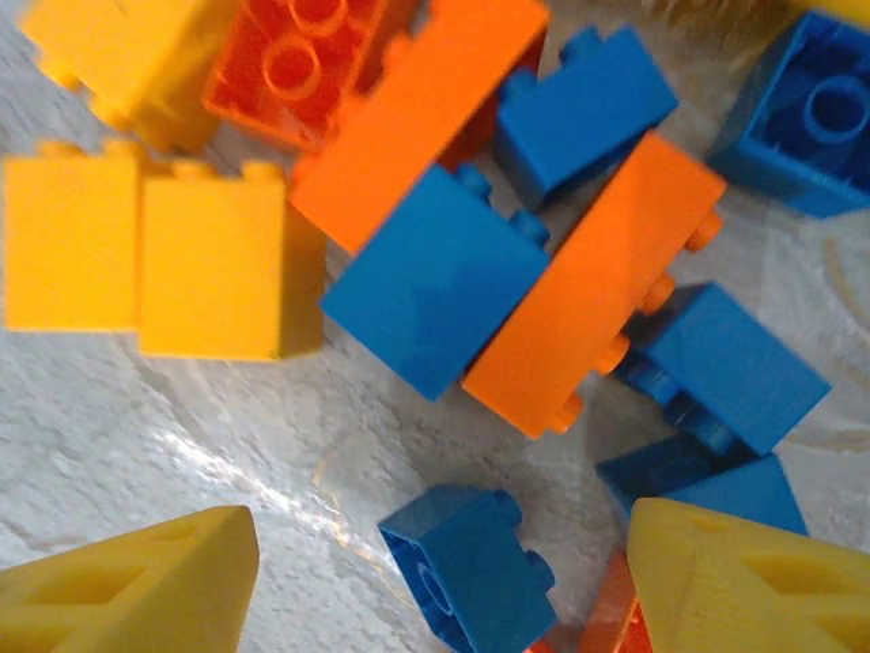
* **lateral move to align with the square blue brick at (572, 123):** Right 26mm
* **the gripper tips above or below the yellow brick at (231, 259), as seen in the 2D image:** Below
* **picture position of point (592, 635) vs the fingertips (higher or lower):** Lower
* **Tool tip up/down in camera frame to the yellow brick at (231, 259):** Up
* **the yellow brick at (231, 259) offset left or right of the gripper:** Left 44mm
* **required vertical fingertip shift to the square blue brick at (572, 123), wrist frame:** Up 64mm
